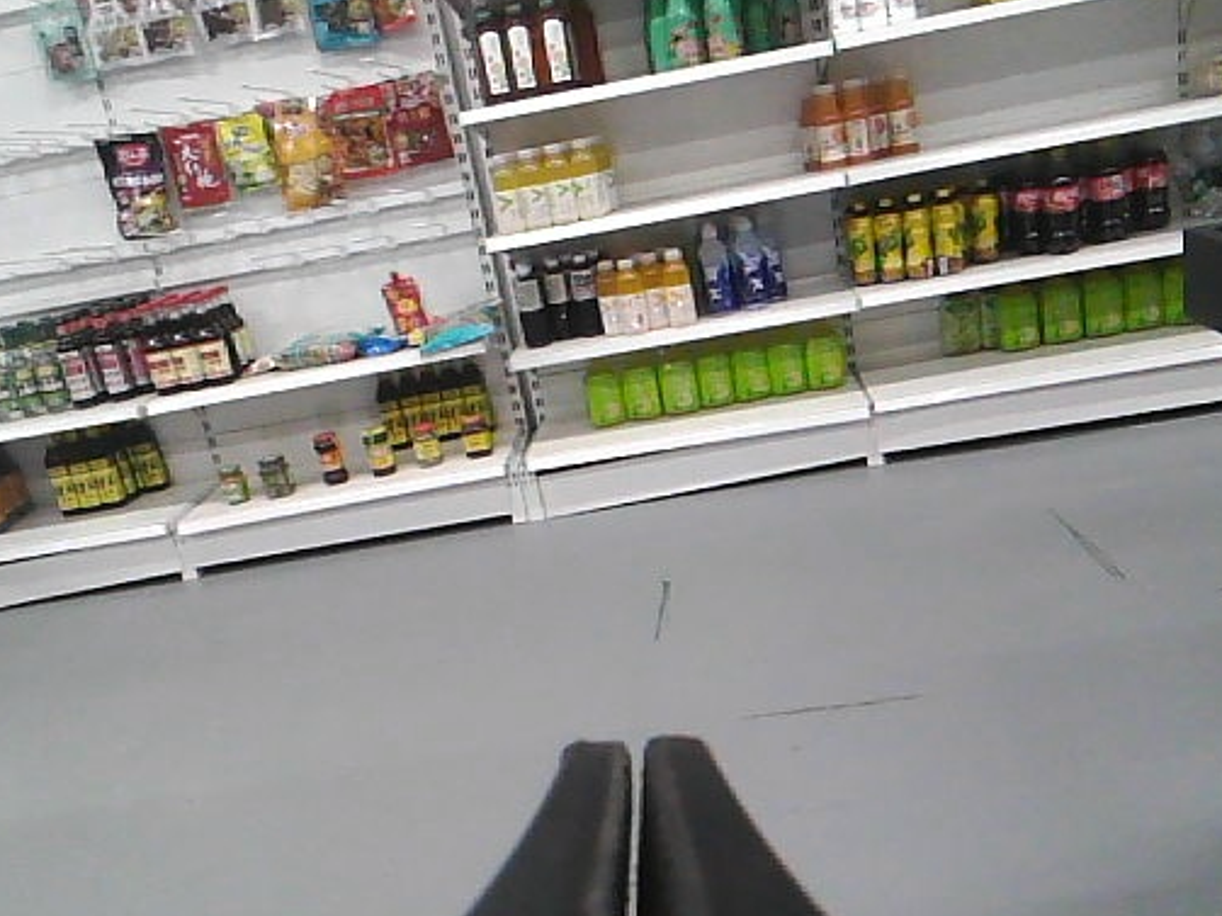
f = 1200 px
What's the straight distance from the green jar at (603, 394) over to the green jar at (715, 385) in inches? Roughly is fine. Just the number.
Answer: 12
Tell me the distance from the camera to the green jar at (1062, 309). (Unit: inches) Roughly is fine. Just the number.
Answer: 121
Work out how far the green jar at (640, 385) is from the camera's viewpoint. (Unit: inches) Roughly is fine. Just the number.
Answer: 124
